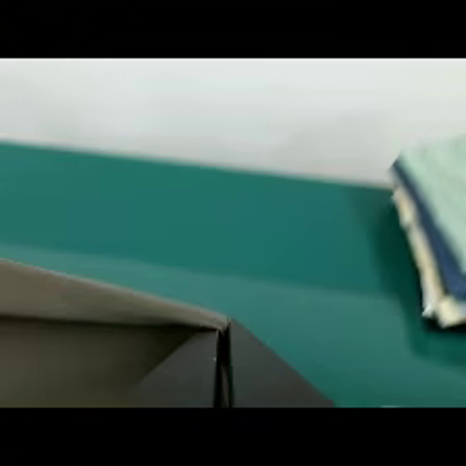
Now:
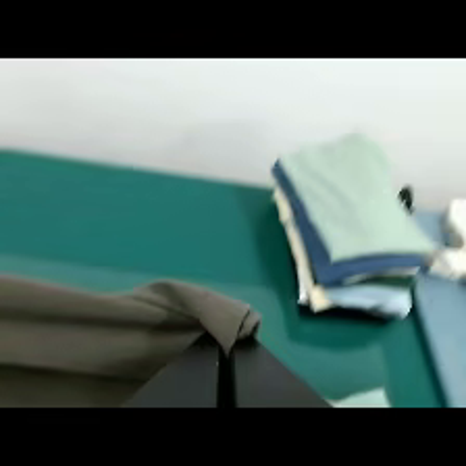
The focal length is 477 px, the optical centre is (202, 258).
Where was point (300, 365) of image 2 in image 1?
[421, 394]
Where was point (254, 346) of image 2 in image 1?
on the gripper
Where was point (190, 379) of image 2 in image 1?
on the gripper
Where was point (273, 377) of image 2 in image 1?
on the gripper
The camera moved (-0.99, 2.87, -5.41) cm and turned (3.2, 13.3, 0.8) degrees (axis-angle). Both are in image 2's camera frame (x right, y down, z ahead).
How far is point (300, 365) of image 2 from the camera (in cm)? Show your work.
In image 1: (421, 394)
Lens distortion: small
With the camera's turn undone = (421, 394) rotated by (-3.2, -13.3, -0.8) degrees = (302, 410)
Shift in y = 410 - 365 = 45 px
Pixels from centre = 410 - 258 = 152 px
Depth = (focal length × move down - pixels from centre × move ahead) / shift = (477 × 2.87 - 152 × (-5.41)) / 45 = (1368.99 - (-822.32)) / 45 = 2191.31 / 45 = 48.7 cm
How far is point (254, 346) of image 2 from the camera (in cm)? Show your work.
In image 1: it moves with the camera, so can't triangulate
Estimated depth ≈ 14.3 cm
